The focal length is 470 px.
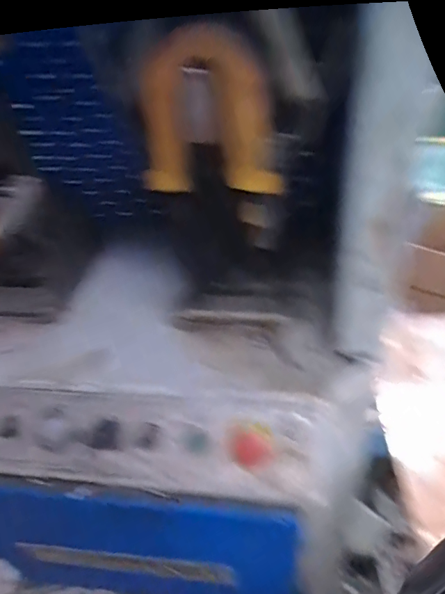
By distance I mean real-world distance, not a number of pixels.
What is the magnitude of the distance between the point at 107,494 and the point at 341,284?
16.06 inches

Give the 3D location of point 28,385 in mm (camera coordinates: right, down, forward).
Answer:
(-267, 122, 653)

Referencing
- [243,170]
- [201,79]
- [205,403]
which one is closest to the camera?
[201,79]

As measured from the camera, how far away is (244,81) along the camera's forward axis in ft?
1.66

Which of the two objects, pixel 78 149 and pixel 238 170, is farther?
pixel 78 149

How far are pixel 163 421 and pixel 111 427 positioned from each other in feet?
0.22

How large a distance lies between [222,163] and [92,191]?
1.509 feet

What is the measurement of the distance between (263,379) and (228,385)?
4.8 cm

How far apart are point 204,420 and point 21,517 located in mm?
350

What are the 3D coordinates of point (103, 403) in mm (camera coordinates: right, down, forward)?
(-158, 142, 629)

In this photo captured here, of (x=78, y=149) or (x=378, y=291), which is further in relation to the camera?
(x=78, y=149)

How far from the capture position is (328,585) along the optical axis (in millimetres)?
996

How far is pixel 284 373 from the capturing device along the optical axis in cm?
62.7

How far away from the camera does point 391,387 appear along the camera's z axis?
86.4cm

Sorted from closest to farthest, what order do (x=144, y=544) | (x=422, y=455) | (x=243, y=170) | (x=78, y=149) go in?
(x=243, y=170) → (x=144, y=544) → (x=422, y=455) → (x=78, y=149)

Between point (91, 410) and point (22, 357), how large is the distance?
173mm

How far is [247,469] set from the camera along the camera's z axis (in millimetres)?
599

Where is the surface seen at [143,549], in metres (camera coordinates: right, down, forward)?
(-0.125, 0.402, 0.752)

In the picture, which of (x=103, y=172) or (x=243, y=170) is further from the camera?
(x=103, y=172)

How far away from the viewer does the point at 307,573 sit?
3.287 ft

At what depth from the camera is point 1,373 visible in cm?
67.0

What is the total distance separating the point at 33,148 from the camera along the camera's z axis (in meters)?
0.93

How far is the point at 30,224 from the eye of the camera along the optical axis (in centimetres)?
65.5
